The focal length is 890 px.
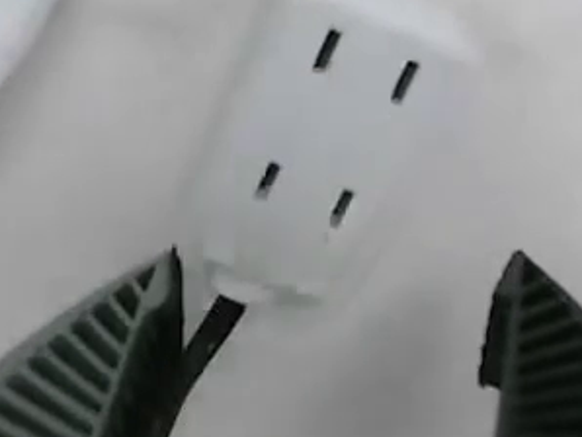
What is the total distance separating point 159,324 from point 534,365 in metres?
0.045

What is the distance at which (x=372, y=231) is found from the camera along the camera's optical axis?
6.07 inches

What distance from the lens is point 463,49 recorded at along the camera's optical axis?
0.444ft

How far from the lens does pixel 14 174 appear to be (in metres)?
0.143

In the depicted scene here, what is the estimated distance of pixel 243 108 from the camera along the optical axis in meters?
0.138

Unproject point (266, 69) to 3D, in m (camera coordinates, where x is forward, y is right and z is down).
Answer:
(0.134, -0.004, -0.023)

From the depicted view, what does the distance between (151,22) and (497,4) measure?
5.1cm

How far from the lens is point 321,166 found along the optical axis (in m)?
0.145

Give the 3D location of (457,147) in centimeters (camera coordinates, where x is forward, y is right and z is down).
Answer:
(14.6, 2.7, -1.2)

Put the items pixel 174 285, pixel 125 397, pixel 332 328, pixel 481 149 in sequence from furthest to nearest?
pixel 332 328 > pixel 481 149 > pixel 174 285 > pixel 125 397

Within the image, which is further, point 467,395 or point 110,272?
point 467,395

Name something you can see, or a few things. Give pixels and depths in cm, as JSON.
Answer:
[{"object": "four-slot socket", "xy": [329, 133], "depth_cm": 14.1}]

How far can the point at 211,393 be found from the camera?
0.577 feet

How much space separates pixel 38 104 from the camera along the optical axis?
0.135 m

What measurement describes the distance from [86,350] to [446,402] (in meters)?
0.094

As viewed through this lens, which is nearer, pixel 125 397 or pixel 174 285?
pixel 125 397

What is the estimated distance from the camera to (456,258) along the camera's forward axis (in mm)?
160

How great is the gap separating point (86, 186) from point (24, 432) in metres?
0.058
